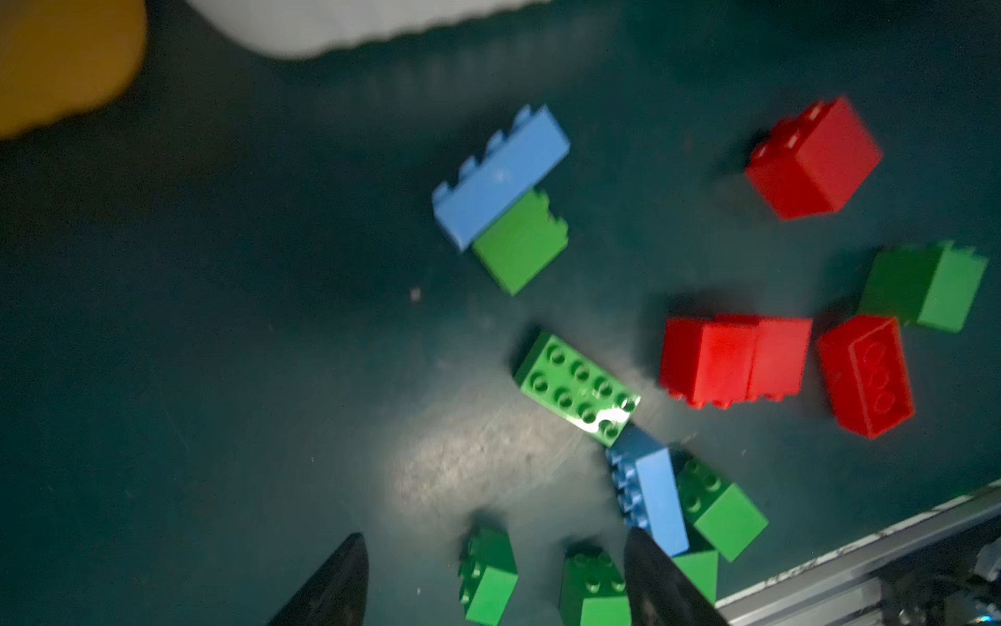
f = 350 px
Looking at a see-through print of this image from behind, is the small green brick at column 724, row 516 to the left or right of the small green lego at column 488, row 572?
Left.
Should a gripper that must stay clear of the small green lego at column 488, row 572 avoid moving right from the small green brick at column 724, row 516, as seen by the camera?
No.
